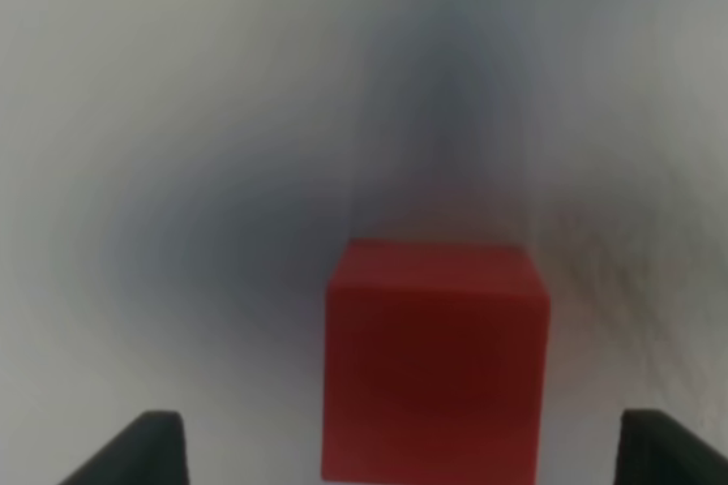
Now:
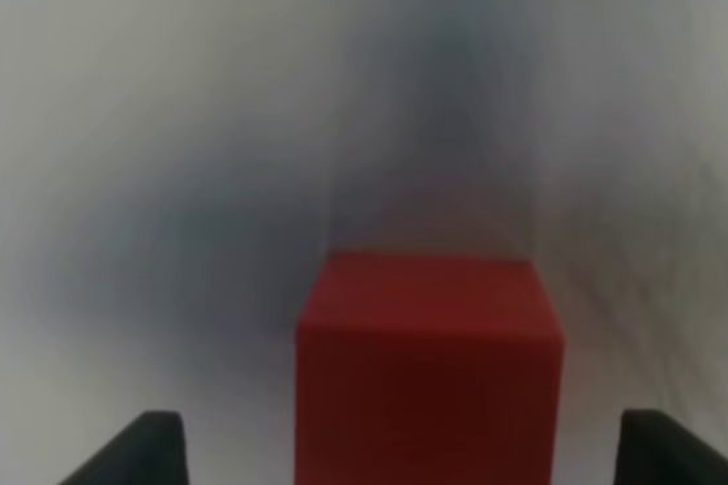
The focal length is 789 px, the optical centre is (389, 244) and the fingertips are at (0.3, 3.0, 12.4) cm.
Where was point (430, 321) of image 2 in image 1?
[439, 286]
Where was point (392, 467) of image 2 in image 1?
[406, 409]
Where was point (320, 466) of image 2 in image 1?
[344, 408]
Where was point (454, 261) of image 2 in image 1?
[458, 249]
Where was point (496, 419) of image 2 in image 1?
[493, 368]
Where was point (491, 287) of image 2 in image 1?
[490, 266]
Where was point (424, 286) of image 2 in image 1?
[433, 264]
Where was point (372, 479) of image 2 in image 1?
[389, 419]
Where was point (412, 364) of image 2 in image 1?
[424, 321]
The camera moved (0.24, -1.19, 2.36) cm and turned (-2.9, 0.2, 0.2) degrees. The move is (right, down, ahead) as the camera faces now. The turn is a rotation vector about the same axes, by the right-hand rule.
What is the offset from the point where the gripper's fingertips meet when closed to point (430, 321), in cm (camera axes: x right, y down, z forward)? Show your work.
Match in image 1: (439, 286)
Lens distortion: small
Corrected for the turn = (439, 286) rotated by (2.9, -0.2, -0.2) degrees = (436, 246)
Parallax in y = 246 − 321 = -75 px
Pixels from centre = 246 − 244 = 2 px
Depth = (focal length × move down − pixels from centre × move ahead) / parallax = (789 × (-1.19) − 2 × 2.36) / (-75) = (-938.91 − 4.72) / (-75) = -943.63 / (-75) = 12.6 cm
Right of the camera = (x − centre x) × depth / focal length = (430 − 389) × 12.6 / 789 = 0.7 cm
Down from the camera = (y − centre y) × depth / focal length = (321 − 244) × 12.6 / 789 = 1.2 cm
Offset = (right, down, depth) − fingertips = (0.7, 1.2, 12.6) − (0.3, 3.0, 12.4) = (0.4, -1.8, 0.2) cm
Would closing now pinch that exact spot? maybe
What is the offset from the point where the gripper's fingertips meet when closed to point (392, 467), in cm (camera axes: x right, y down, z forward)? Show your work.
Match in image 1: (406, 409)
Lens distortion: small
Corrected for the turn = (406, 409) rotated by (2.9, -0.2, -0.2) degrees = (404, 368)
Parallax in y = 368 − 467 = -99 px
Pixels from centre = 368 − 244 = 124 px
Depth = (focal length × move down − pixels from centre × move ahead) / parallax = (789 × (-1.19) − 124 × 2.36) / (-99) = (-938.91 − 292.64) / (-99) = -1231.55 / (-99) = 12.4 cm
Right of the camera = (x − centre x) × depth / focal length = (392 − 389) × 12.4 / 789 = 0.0 cm
Down from the camera = (y − centre y) × depth / focal length = (467 − 244) × 12.4 / 789 = 3.5 cm
Offset = (right, down, depth) − fingertips = (0.0, 3.5, 12.4) − (0.3, 3.0, 12.4) = (-0.3, 0.5, 0.0) cm
Would closing now pinch that exact spot? yes
